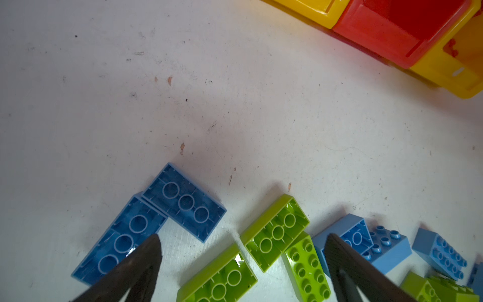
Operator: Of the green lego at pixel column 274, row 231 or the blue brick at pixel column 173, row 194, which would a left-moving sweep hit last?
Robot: the blue brick
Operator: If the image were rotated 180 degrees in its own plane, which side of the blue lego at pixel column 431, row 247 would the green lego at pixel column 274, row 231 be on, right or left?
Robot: right
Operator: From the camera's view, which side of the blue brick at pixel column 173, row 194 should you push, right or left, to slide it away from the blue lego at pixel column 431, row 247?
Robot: right
